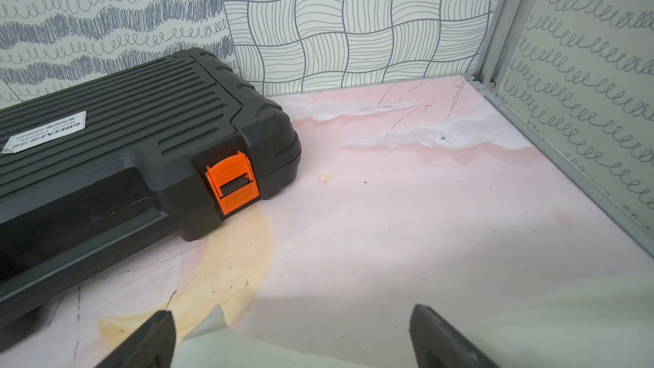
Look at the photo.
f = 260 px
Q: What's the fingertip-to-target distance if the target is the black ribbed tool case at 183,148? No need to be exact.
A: It measures 15cm.
